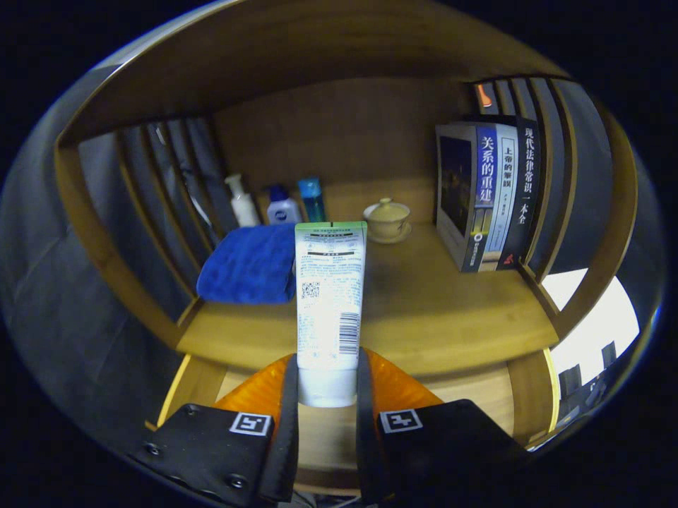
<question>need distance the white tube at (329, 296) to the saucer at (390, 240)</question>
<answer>Roughly 31.7 centimetres.</answer>
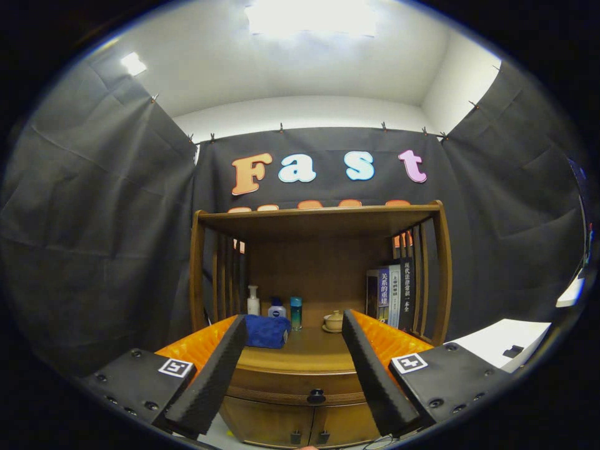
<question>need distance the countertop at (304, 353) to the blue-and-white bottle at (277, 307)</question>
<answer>Roughly 23.6 centimetres.</answer>
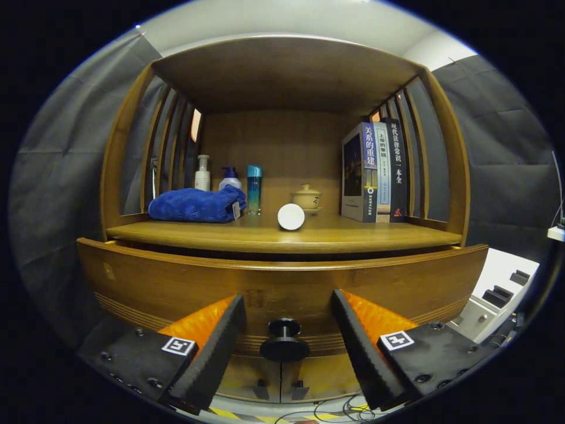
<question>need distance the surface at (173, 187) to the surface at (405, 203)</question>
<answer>Roughly 51.0 centimetres.</answer>
